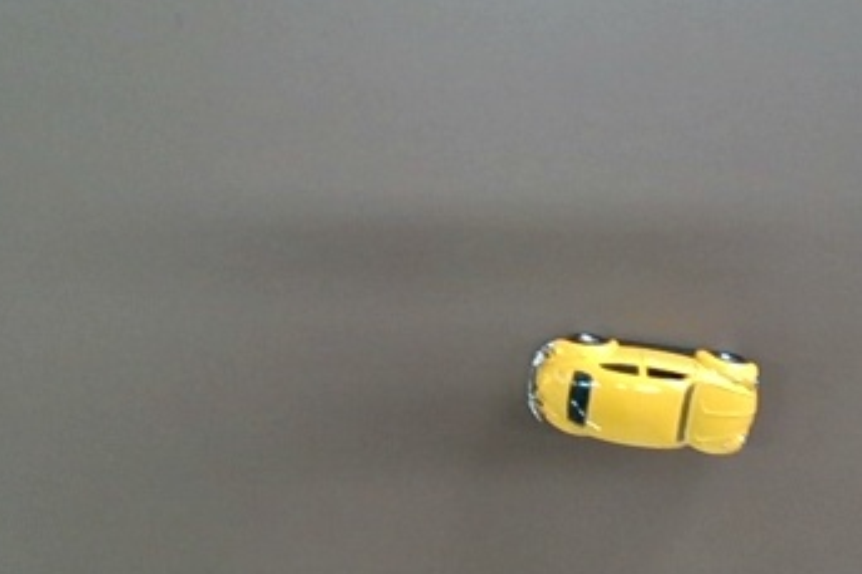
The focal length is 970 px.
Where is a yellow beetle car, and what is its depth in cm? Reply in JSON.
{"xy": [652, 397], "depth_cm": 44.8}
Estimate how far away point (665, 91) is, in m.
0.447
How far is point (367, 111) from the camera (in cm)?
45.0
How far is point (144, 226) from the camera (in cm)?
46.4
